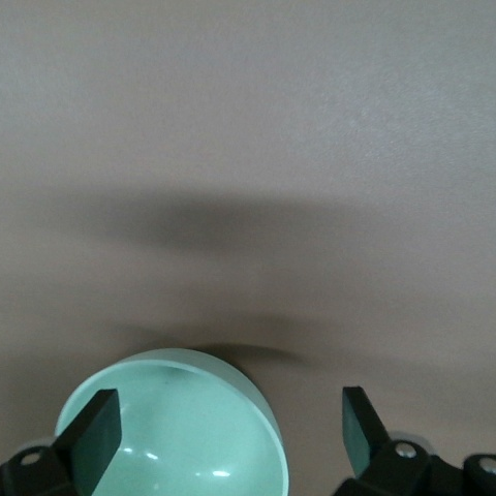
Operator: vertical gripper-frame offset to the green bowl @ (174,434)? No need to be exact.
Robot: down: 8 cm
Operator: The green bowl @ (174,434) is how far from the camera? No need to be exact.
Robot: roughly 27 cm
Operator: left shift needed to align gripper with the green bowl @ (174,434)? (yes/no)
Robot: yes
